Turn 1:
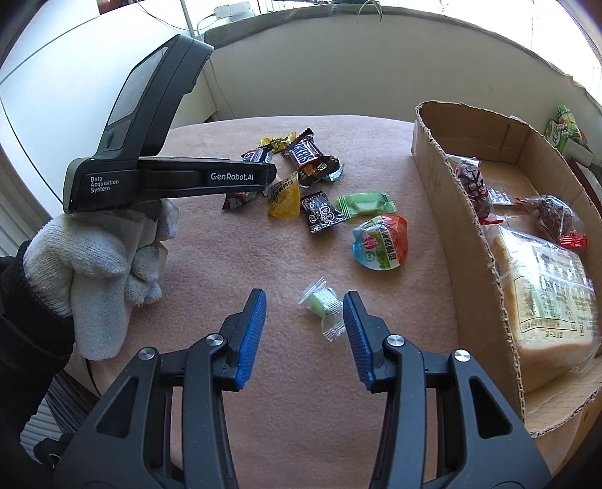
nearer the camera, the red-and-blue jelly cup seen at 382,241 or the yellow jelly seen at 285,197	red-and-blue jelly cup
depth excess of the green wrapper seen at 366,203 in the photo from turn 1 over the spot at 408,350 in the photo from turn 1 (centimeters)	11.1
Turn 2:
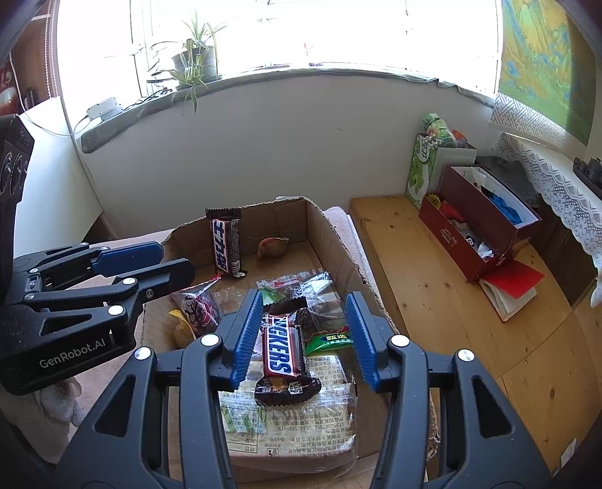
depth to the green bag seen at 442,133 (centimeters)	54.2
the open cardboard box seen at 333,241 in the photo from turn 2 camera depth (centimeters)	20.6
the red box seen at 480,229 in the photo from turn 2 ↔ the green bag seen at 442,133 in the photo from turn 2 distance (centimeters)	29.8
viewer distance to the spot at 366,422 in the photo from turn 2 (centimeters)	12.9
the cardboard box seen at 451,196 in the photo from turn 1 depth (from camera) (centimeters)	11.6
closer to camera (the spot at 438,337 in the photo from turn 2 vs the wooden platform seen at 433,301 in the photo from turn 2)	spot at 438,337 in the photo from turn 2
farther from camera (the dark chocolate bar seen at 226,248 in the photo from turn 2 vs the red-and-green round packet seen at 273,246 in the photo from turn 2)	red-and-green round packet
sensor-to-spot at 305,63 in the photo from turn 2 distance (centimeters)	96.3
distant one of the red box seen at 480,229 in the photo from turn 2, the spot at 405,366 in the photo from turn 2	red box seen at 480,229 in the photo from turn 2
